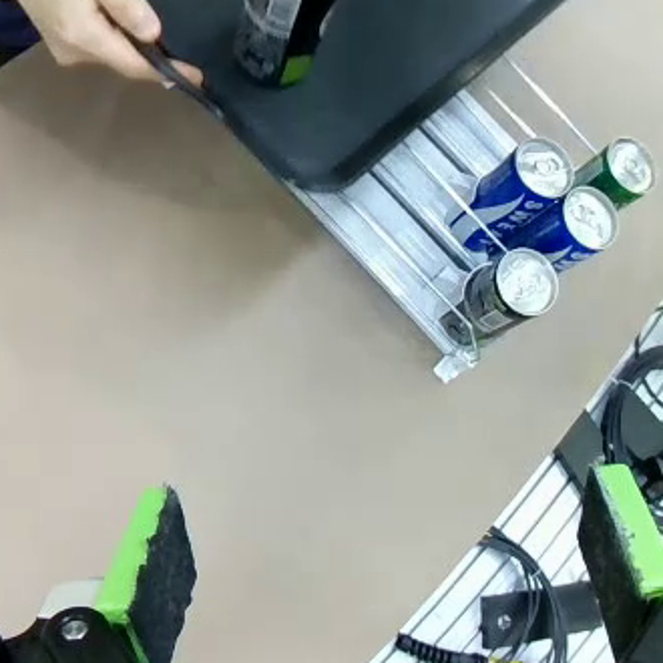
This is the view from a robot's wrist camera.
The segment joining the tray near (430, 13) and the Pepsi can near (523, 187) has a length of 16.2 cm.
In this image, the depth of the silver-topped can near (511, 288) is roughly 52.2 cm.
A grasp on the Pepsi can near (523, 187) requires a jaw opening of about 5.0 cm.
The silver-topped can near (511, 288) has a width of 5.2 cm.
From where the picture was taken, the Pepsi can near (523, 187) is about 53.6 cm away.
